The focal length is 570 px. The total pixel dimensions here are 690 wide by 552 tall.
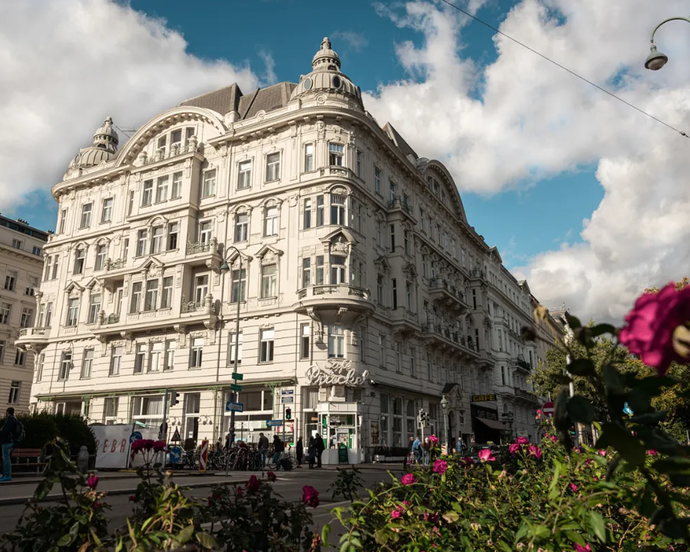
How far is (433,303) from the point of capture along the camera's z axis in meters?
41.7

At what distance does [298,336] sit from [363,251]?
641cm

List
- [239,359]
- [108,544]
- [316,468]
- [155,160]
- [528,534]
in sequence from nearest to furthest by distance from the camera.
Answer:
[528,534]
[108,544]
[316,468]
[239,359]
[155,160]

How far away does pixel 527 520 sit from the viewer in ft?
8.03

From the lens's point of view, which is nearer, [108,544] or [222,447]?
[108,544]

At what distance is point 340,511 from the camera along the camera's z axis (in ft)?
10.4

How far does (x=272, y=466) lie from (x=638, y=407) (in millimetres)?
27448

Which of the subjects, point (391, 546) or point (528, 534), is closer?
point (528, 534)

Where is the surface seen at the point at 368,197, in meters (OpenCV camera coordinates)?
(1.41, -4.78, 35.03)

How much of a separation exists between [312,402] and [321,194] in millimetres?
11734

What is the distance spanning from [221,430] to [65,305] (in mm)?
17218

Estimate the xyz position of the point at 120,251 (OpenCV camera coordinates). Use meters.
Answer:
(-15.57, -1.72, 39.67)

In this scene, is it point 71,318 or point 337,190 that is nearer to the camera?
point 337,190

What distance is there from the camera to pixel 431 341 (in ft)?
127

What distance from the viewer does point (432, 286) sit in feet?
135

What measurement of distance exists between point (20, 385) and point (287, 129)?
37.0m

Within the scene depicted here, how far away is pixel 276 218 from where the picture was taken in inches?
1353

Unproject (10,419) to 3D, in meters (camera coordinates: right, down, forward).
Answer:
(-8.90, 3.83, 15.26)

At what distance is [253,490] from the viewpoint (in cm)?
383

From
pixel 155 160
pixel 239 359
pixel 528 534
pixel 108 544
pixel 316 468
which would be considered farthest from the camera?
pixel 155 160

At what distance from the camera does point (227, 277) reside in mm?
34536

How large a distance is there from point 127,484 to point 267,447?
11.2 meters

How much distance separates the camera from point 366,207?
115 feet
